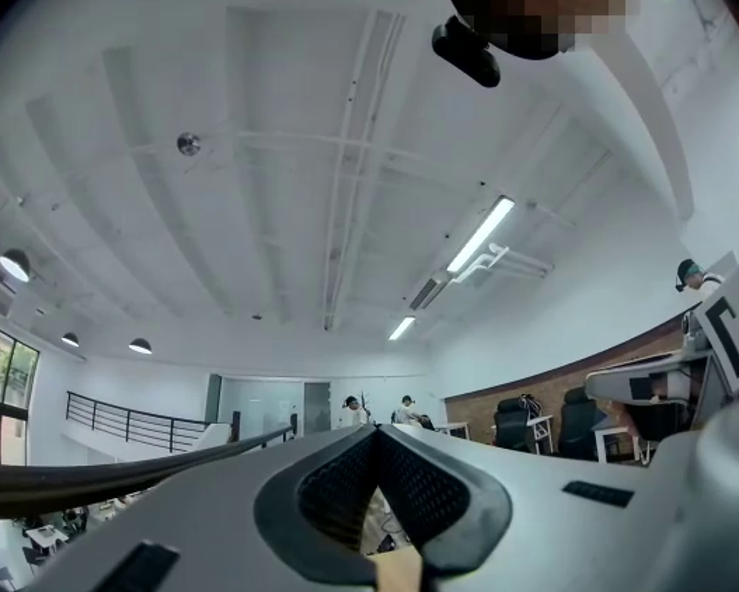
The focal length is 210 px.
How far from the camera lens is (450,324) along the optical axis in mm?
4570

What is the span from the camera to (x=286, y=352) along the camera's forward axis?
15.087ft

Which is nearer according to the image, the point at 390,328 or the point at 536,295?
the point at 536,295

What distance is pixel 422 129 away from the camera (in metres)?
1.661

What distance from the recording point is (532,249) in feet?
8.304

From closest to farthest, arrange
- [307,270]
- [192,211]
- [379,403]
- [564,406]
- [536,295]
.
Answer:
[564,406] < [192,211] < [536,295] < [307,270] < [379,403]

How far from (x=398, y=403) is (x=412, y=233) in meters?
3.863

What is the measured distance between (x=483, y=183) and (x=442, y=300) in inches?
83.77

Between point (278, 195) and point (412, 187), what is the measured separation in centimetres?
150.7

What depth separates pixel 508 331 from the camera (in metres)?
3.020

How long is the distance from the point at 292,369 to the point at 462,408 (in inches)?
153.27

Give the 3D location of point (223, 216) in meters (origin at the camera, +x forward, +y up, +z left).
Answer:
(2.348, 1.041, 1.842)

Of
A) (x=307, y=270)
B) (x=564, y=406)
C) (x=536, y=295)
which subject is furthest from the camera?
(x=307, y=270)

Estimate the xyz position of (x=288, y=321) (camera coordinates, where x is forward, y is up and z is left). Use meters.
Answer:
(4.884, -0.603, 1.962)

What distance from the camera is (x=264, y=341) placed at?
4.561m

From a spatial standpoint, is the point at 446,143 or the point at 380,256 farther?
the point at 380,256

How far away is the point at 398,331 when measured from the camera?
13.408 feet

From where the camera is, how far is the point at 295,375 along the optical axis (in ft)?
14.542

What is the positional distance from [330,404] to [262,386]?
1.874 meters

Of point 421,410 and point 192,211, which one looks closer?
point 192,211

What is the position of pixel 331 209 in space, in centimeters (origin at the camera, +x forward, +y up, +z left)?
(225.6, 95.4, 41.6)

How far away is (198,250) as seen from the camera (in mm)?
2756

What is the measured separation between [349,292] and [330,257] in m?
1.028
